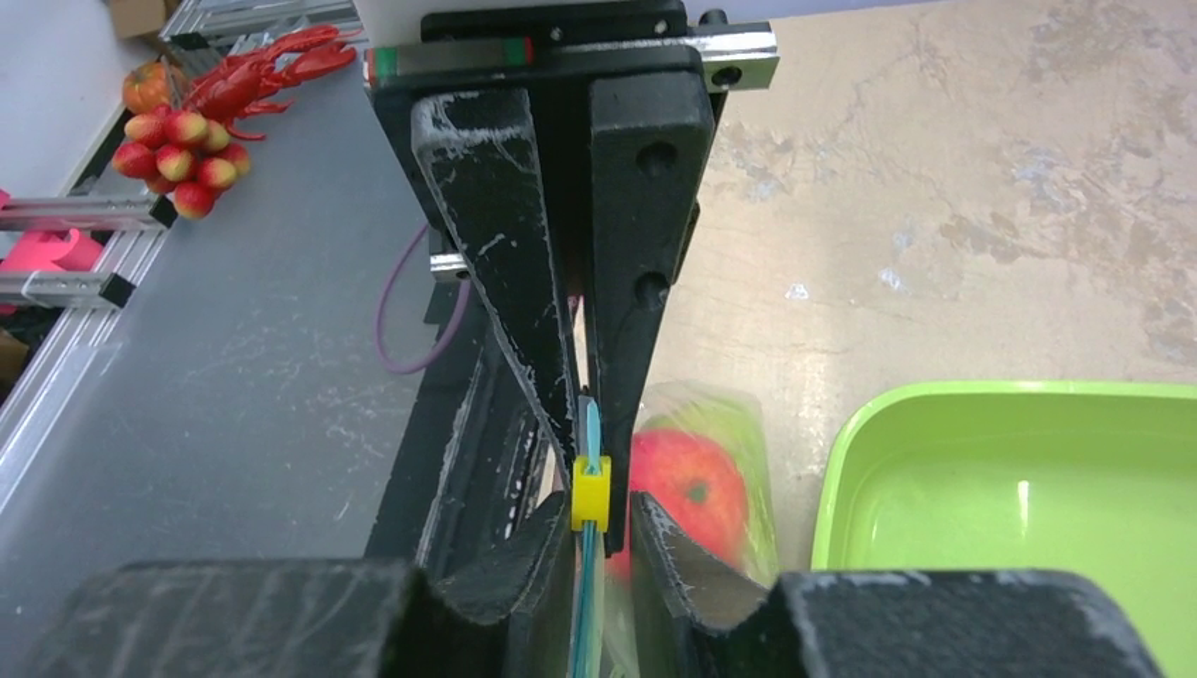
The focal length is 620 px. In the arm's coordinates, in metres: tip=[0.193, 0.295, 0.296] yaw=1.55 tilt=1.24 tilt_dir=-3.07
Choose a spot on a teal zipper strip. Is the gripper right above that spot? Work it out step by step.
Teal zipper strip: at (590, 425)
Going straight down, the gripper lands at: (599, 497)
Gap right in the image ~ 0.000 m
Gap up in the image ~ 0.015 m
Image right, in the arm's axes = (cos(yaw), sin(yaw)) = (cos(1.55), sin(1.55)) = (0.021, 1.000)
Image up, in the arm's axes = (-sin(yaw), cos(yaw)) = (-1.000, 0.021)
Move = gap right * image right + gap up * image up = 0.000 * (0.021, 1.000) + 0.015 * (-1.000, 0.021) = (-0.015, 0.000) m
Target = tip + move = (0.193, 0.295) + (-0.015, 0.000) = (0.178, 0.295) m
Distance to move = sqrt((-0.015)**2 + 0.000**2) = 0.015 m
Lined up (within 0.02 m)? 0.015 < 0.02, so yes
